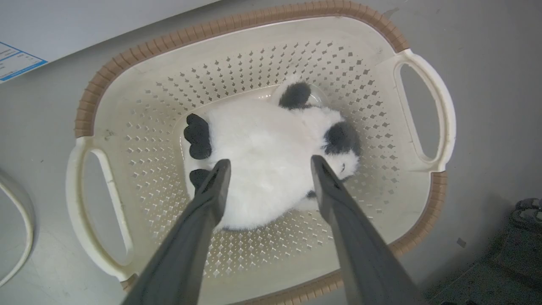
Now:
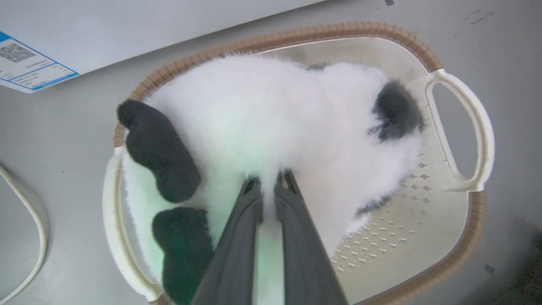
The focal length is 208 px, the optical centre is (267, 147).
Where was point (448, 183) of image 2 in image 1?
[413, 164]
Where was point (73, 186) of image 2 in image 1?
[52, 175]
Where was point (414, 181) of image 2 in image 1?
[384, 162]
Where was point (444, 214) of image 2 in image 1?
[408, 193]
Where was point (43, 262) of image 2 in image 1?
[31, 249]
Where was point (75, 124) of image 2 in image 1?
[48, 114]
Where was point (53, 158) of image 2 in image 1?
[30, 149]
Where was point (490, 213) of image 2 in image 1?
[464, 190]
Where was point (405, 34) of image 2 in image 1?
[371, 13]
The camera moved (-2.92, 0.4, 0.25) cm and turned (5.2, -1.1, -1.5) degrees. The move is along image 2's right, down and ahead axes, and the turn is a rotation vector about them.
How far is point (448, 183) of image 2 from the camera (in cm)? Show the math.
In image 1: (413, 164)
Lens distortion: too large to triangulate
Estimated depth ~ 20.8 cm
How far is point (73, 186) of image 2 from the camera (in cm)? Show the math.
In image 1: (52, 175)
Lens distortion: too large to triangulate
Estimated depth ~ 30.1 cm
